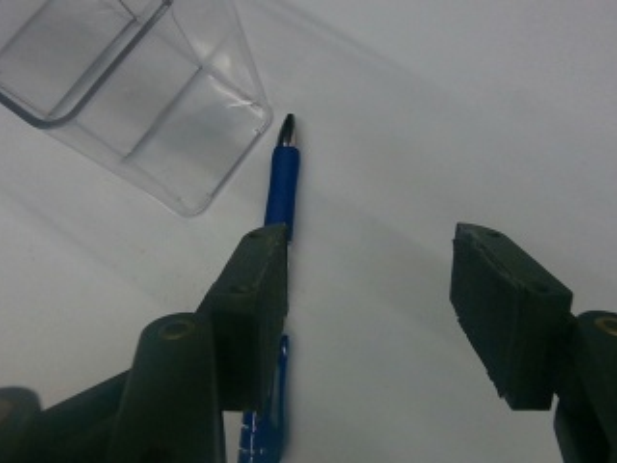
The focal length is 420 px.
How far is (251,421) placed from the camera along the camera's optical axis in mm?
147

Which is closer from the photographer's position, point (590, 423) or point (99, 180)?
point (590, 423)

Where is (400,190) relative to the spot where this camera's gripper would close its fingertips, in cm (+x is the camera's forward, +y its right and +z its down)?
(5.8, 2.2, -2.3)

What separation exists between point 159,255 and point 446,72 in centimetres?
14.4

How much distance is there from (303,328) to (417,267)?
0.165 ft

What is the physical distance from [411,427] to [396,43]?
0.520ft

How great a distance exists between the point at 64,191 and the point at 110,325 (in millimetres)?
62

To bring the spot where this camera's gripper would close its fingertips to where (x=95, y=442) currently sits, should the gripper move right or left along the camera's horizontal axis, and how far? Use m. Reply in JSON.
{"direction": "left", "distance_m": 0.045}

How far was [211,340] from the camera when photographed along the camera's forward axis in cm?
6.6

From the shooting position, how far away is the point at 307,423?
0.155 metres

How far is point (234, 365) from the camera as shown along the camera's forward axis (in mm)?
73

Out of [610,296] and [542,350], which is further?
[610,296]

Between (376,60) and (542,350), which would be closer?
(542,350)

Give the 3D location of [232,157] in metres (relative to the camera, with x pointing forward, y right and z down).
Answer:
(0.180, -0.032, -0.031)

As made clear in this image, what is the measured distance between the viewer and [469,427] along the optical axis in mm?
148

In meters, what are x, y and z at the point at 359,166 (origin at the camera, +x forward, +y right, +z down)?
(0.173, 0.021, -0.027)

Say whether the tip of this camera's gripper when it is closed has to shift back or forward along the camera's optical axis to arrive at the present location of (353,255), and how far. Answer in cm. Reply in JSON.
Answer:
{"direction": "forward", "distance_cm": 5.4}

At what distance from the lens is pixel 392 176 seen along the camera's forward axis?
6.72 inches

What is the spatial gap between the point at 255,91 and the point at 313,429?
0.140m

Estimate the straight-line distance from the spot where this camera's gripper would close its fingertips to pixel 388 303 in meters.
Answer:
0.055

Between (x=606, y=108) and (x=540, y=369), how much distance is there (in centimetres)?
14.9

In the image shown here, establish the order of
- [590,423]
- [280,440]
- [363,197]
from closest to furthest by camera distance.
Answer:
[590,423] → [280,440] → [363,197]

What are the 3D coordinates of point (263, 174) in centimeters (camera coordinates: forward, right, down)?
(17.7, -1.9, -2.4)

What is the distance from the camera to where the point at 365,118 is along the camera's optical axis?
17.7 cm

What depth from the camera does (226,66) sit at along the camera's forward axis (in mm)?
190

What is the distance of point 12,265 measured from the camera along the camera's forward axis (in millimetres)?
180

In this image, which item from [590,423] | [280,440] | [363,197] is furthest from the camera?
[363,197]
